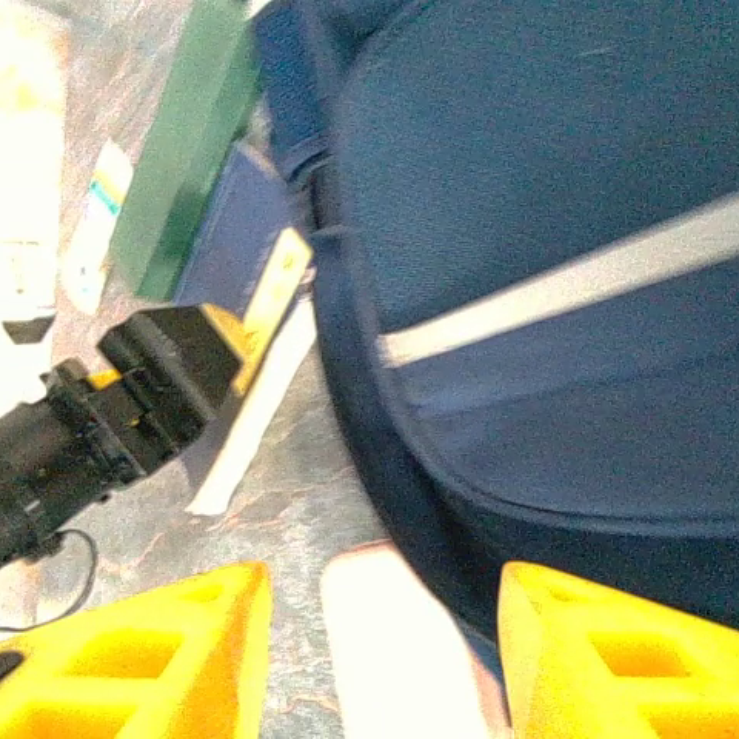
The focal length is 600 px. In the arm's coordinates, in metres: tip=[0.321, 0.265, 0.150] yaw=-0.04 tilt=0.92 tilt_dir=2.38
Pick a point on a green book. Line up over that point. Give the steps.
Green book: pixel (213, 83)
Where the gripper would land: (601, 531)
Error right in the image: about -0.238 m
Error up in the image: about 0.228 m
Image right, in the arm's axes = (cos(yaw), sin(yaw)) = (cos(-0.04), sin(-0.04)) = (0.999, -0.040)
Image up, in the arm's axes = (-sin(yaw), cos(yaw)) = (0.040, 0.999)
Move = error right * image right + error up * image up = -0.238 * (0.999, -0.040) + 0.228 * (0.040, 0.999) = (-0.229, 0.237) m
Target = tip + move = (0.321, 0.265) + (-0.229, 0.237) = (0.092, 0.502) m
Distance to move = sqrt((-0.229)^2 + 0.237^2) = 0.330 m
Lined up to begin with (within 0.02 m)? 0.330 >= 0.02, so no
